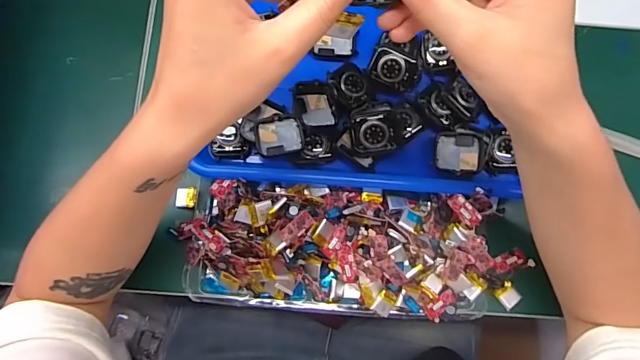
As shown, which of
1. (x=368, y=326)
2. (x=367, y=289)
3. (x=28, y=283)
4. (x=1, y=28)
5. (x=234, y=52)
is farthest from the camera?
(x=368, y=326)

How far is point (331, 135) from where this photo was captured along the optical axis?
14.63 inches

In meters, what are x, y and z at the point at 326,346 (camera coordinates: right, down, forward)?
(0.008, 0.218, 0.545)

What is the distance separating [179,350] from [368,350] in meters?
0.244

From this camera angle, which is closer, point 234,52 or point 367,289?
point 234,52

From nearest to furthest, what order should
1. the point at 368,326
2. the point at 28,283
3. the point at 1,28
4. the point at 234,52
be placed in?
1. the point at 234,52
2. the point at 28,283
3. the point at 1,28
4. the point at 368,326

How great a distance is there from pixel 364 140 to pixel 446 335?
13.79 inches

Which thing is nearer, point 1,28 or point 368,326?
point 1,28

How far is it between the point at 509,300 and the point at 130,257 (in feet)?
1.044

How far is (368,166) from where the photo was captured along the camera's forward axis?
1.210ft

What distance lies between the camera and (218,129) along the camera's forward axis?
0.211 m

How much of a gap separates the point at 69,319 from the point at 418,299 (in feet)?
0.855

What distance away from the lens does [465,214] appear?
1.152ft

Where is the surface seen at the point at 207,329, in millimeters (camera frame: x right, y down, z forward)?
(-142, 188, 525)

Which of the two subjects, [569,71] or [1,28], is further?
[1,28]

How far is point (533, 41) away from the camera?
0.191 metres

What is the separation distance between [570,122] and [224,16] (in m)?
0.175

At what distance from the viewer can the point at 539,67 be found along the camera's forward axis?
194 mm

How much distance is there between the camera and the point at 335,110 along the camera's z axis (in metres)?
0.375

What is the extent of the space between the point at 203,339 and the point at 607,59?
55.3 cm

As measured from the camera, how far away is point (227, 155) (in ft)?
1.228

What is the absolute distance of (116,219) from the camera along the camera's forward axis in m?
0.254

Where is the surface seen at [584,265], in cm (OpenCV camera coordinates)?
(18.3, 5.9, 28.8)
